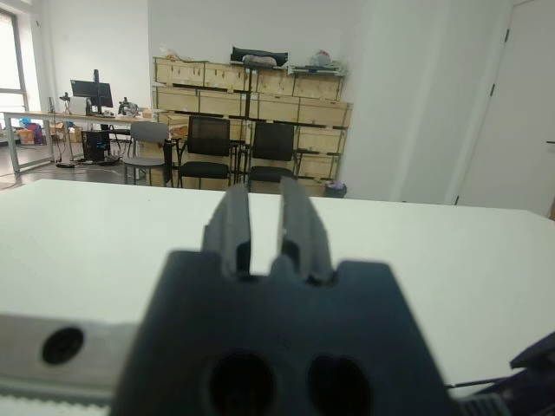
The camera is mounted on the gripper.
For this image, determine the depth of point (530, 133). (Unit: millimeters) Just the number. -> 1650
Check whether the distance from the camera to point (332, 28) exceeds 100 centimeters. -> Yes.
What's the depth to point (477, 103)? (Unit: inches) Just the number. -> 81.2
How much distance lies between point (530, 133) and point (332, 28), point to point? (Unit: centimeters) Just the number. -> 190.9
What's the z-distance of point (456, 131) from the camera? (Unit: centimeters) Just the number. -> 215.6
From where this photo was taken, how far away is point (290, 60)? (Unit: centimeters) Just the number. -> 259.3
